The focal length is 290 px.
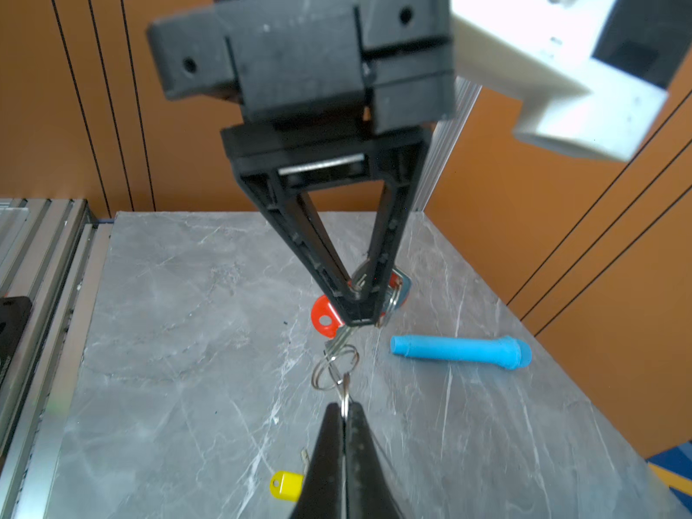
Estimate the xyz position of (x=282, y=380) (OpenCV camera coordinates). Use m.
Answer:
(-0.082, 0.145, 0.378)

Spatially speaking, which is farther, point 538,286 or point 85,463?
point 538,286

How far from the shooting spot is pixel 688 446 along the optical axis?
403 mm

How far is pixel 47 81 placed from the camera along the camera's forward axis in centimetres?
39.4

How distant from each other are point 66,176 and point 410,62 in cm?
64.0

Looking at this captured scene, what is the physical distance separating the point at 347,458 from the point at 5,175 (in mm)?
673

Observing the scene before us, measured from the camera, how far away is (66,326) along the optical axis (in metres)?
0.38

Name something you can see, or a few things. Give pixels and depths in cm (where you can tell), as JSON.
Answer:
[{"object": "red tag", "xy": [325, 316], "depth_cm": 14.5}, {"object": "silver split ring", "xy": [336, 368]}]

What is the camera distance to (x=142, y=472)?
28.1cm

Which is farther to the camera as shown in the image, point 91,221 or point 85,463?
point 91,221

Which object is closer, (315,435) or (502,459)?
(315,435)

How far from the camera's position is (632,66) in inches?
3.34

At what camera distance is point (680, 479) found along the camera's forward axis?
16.20 inches

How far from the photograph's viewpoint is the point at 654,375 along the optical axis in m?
0.43

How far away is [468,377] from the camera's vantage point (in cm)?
46.2

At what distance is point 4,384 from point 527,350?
66.7 cm

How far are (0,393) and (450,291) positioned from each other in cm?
64.6

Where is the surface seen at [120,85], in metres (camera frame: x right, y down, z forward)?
(-0.335, -0.243, 0.423)
